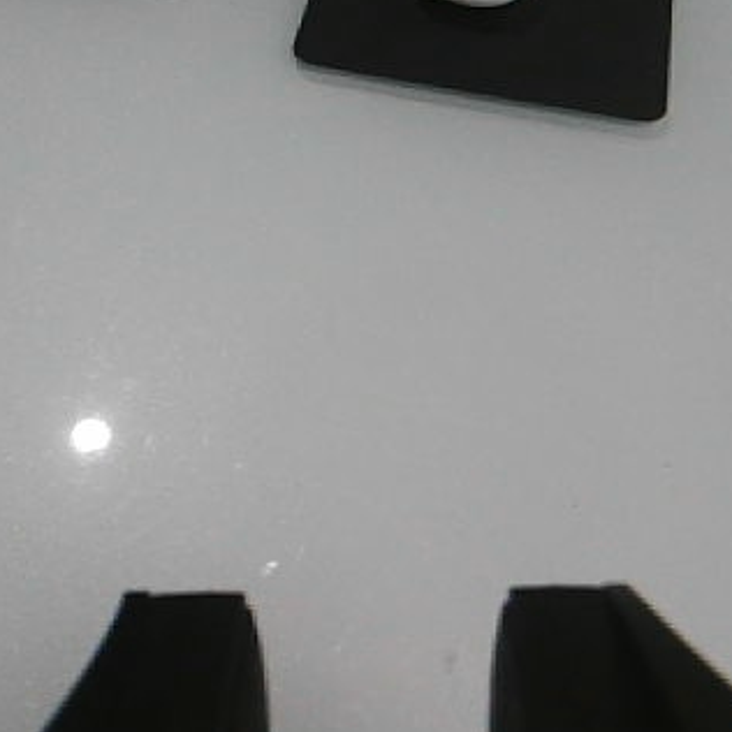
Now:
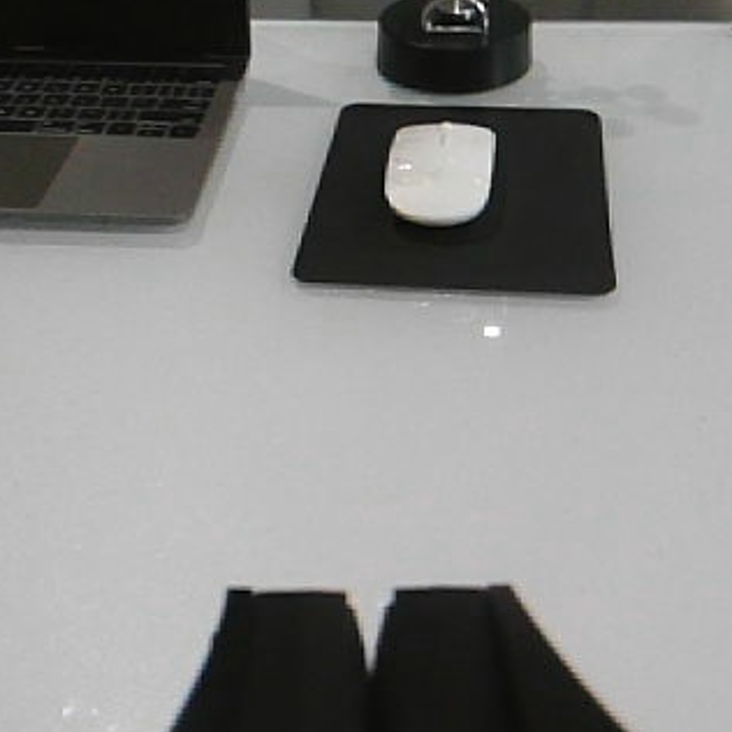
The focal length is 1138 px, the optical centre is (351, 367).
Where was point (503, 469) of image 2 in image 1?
[513, 334]
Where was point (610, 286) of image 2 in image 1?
[661, 108]
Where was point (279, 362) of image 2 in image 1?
[271, 168]
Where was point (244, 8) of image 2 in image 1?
out of view
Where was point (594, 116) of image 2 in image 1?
out of view
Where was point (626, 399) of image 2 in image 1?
[661, 260]
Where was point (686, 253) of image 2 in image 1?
out of view
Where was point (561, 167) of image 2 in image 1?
out of view
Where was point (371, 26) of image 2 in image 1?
out of view
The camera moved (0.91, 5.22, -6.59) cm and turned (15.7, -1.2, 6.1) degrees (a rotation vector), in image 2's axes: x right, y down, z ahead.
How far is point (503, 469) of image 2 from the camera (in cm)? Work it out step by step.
Same point in image 1: (513, 334)
Lens distortion: small
With the camera's turn undone = (513, 334) rotated by (-15.7, 1.2, -6.1) degrees = (555, 632)
Disparity in y = 632 − 469 = 163 px
Pixels from centre = 632 − 367 = 265 px
Depth = (focal length × move down − pixels from centre × move ahead) / disparity = (1138 × 5.22 − 265 × (-6.59)) / 163 = (5940.36 − (-1746.35)) / 163 = 7686.71 / 163 = 47.2 cm
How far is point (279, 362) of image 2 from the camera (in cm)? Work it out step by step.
Same point in image 1: (271, 168)
Lens distortion: small
With the camera's turn undone = (271, 168) rotated by (-15.7, 1.2, -6.1) degrees = (292, 490)
Disparity in y = 490 − 362 = 128 px
Pixels from centre = 490 − 367 = 123 px
Depth = (focal length × move down − pixels from centre × move ahead) / disparity = (1138 × 5.22 − 123 × (-6.59)) / 128 = (5940.36 − (-810.57)) / 128 = 6750.93 / 128 = 52.7 cm
